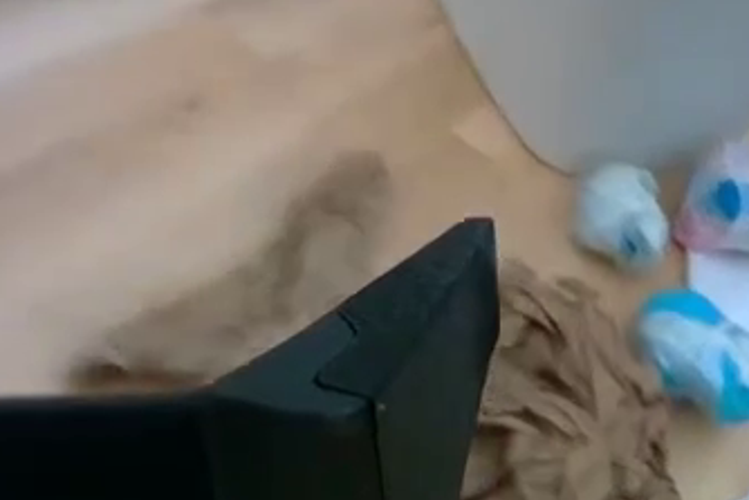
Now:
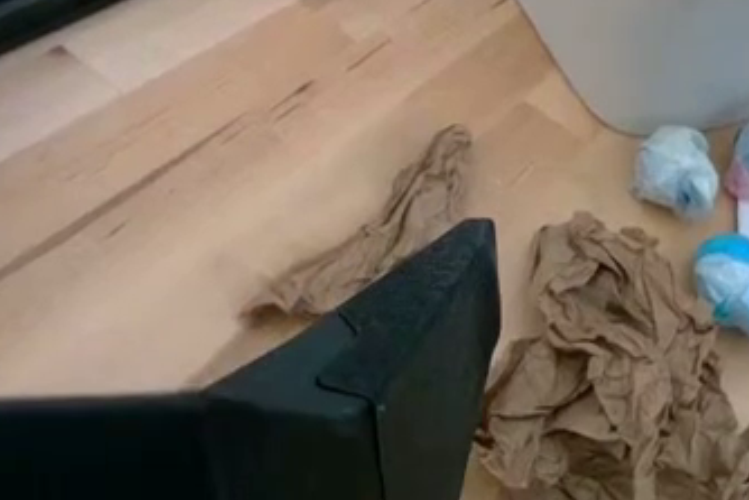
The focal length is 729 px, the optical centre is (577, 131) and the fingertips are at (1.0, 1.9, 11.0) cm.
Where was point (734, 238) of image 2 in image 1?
[685, 294]
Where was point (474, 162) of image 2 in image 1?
[387, 199]
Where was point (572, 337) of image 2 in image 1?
[493, 409]
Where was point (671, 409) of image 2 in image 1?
out of view
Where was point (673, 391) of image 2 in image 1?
[614, 478]
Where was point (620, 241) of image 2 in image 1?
[554, 292]
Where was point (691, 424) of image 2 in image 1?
out of view
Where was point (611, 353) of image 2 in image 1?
[538, 429]
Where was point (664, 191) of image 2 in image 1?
[607, 237]
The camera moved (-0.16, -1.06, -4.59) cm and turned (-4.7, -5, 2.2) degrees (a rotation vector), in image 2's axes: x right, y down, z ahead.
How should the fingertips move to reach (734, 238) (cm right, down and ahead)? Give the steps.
In image 1: (685, 294)
Lens distortion: small
With the camera's turn undone = (685, 294) rotated by (4.7, 5, -2.2) degrees = (754, 229)
Shift in x = 754 − 734 = 20 px
Pixels from centre = 754 − 577 = 177 px
Depth = (focal length × move right − pixels from centre × move ahead) ÷ shift = (729 × (-0.16) − 177 × (-4.59)) ÷ 20 = (-116.64 − (-812.43)) ÷ 20 = 695.79 ÷ 20 = 34.8 cm
Right of the camera = (x − centre x) × depth ÷ focal length = (734 − 577) × 34.8 ÷ 729 = 7.5 cm
Down from the camera = (y − centre y) × depth ÷ focal length = (238 − 131) × 34.8 ÷ 729 = 5.1 cm
From the fingertips = (right, down, depth) − fingertips = (7.5, 5.1, 34.8) − (1.0, 1.9, 11.0) = (6.5, 3.2, 23.8) cm
Between the fingers? no
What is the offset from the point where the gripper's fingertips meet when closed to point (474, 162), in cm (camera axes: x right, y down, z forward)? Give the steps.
In image 1: (387, 199)
Lens distortion: small
With the camera's turn undone = (387, 199) rotated by (4.7, 5, -2.2) degrees = (456, 144)
Shift in x = 456 − 474 = -18 px
Pixels from centre = 456 − 577 = -121 px
Depth = (focal length × move right − pixels from centre × move ahead) ÷ shift = (729 × (-0.16) − (-121) × (-4.59)) ÷ (-18) = (-116.64 − 555.39) ÷ (-18) = -672.03 ÷ (-18) = 37.3 cm
Right of the camera = (x − centre x) × depth ÷ focal length = (474 − 577) × 37.3 ÷ 729 = -5.3 cm
Down from the camera = (y − centre y) × depth ÷ focal length = (162 − 131) × 37.3 ÷ 729 = 1.6 cm
From the fingertips = (right, down, depth) − fingertips = (-5.3, 1.6, 37.3) − (1.0, 1.9, 11.0) = (-6.3, -0.3, 26.3) cm
Between the fingers? no
